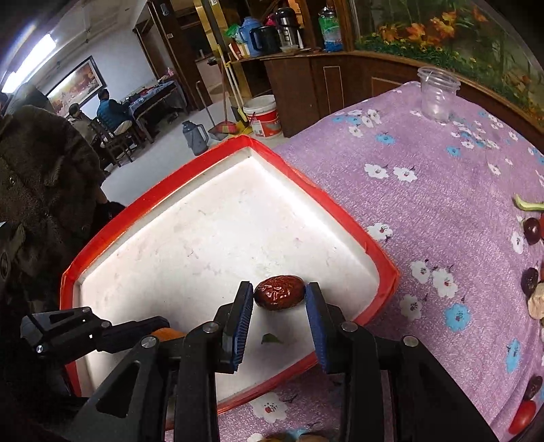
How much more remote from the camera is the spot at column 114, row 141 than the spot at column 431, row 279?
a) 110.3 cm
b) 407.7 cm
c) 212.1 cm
c
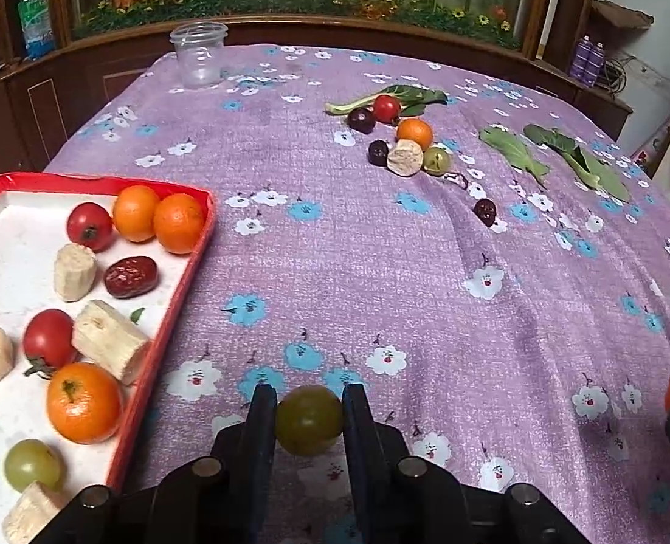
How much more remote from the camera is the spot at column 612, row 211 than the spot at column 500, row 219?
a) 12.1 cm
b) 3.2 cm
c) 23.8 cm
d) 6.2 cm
d
